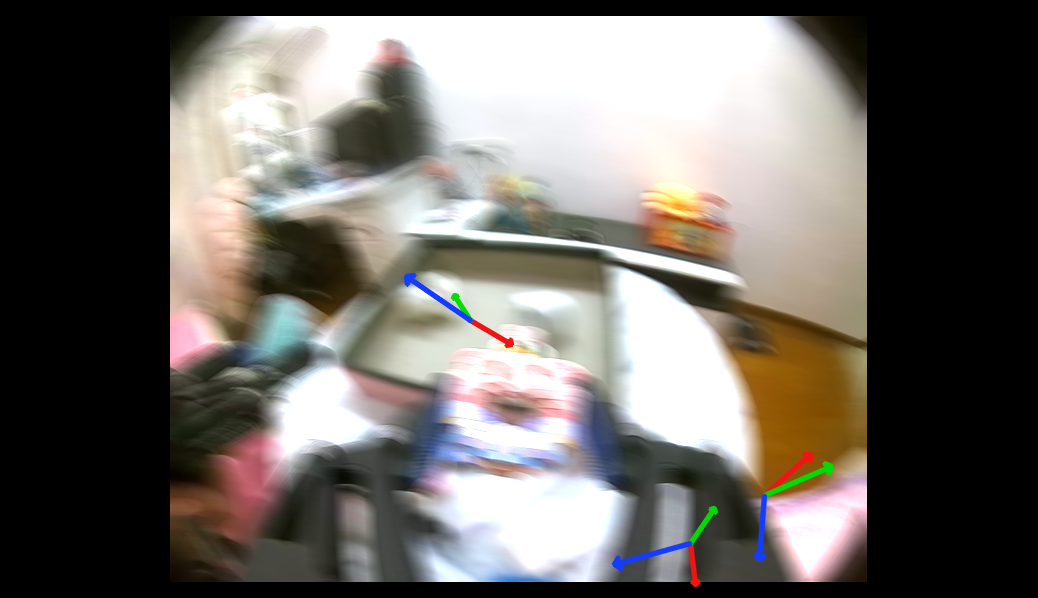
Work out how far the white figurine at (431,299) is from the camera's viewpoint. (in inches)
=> 12.4
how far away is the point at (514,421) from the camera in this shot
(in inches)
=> 8.0
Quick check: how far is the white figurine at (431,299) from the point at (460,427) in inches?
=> 9.7
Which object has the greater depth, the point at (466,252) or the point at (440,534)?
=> point at (466,252)
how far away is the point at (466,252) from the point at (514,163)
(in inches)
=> 41.2
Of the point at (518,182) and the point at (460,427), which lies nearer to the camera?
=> point at (460,427)
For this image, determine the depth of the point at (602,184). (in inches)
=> 44.5
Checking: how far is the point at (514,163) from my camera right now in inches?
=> 47.0
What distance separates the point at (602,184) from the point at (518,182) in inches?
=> 16.0
